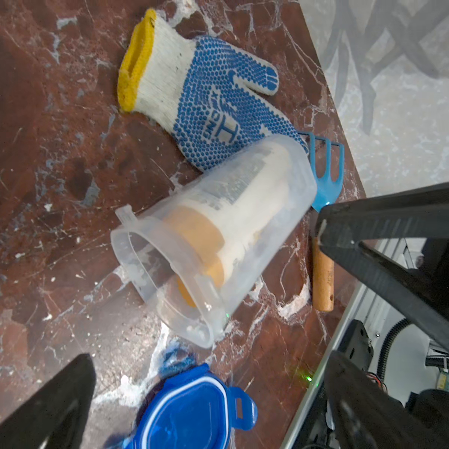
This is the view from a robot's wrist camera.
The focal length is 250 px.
(1) Would the gripper still be short of the blue-dotted glove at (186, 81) after advancing 90 millimeters in the direction it points? Return a boolean.
Solution: True
(2) How far left or right of the fingertips is the blue lid at (191, 415)?
Solution: 13 millimeters to the left
(3) Move the end effector until it points at the blue-dotted glove — how far in each direction, sideways and vertical?
Solution: 17 millimeters to the left, then 92 millimeters up
(4) camera to the blue lid at (191, 415) distance pls
Solution: 203 millimeters
(5) Which one, up or down in the camera frame, makes the tool point straight at the blue lid at (191, 415)?
Solution: Down
